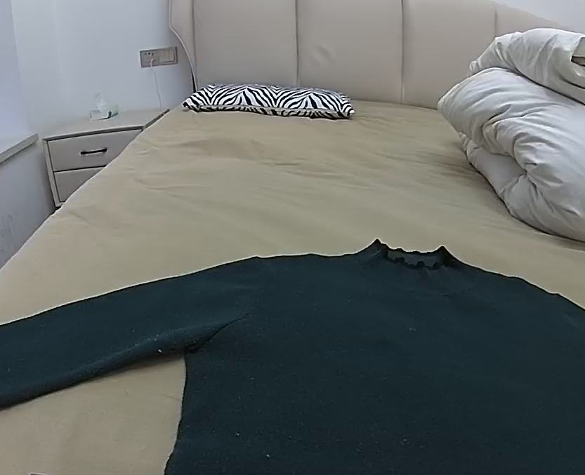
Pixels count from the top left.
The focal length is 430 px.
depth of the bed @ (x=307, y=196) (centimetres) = 69.3
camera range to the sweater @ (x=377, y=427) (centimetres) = 28.0
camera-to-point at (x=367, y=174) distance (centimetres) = 84.4
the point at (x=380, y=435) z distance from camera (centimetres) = 27.4
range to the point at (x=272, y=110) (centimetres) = 144.5
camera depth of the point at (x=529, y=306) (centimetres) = 44.3
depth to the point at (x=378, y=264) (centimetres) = 50.4
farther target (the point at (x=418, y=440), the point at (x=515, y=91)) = point at (x=515, y=91)
